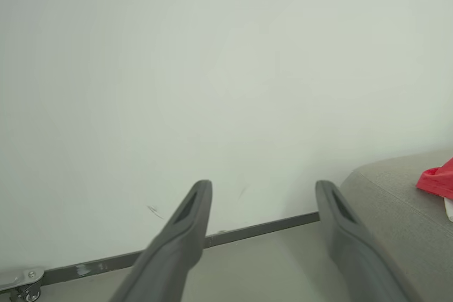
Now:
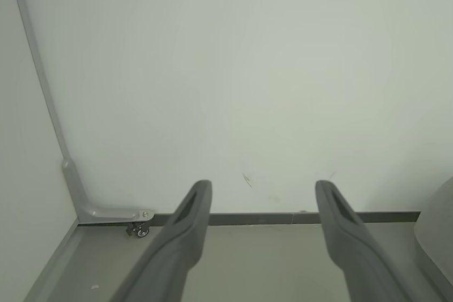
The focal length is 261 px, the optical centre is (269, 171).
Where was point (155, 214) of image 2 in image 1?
[45, 271]
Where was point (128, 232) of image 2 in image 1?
[12, 300]
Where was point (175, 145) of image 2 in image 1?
[56, 187]
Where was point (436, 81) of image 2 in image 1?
[323, 91]
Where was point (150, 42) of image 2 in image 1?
[2, 72]
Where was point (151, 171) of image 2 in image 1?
[30, 222]
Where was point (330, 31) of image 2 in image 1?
[217, 49]
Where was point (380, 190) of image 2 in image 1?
[293, 196]
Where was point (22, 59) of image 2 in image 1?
out of view
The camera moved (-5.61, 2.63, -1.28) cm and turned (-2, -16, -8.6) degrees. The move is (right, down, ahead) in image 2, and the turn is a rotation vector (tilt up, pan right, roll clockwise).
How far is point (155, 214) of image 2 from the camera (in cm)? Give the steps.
Match in image 1: (45, 271)
Lens distortion: too large to triangulate
Depth by eye ≈ 86.4 cm
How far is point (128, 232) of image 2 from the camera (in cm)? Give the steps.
Match in image 1: (12, 300)
Lens distortion: too large to triangulate
Depth by eye ≈ 82.0 cm
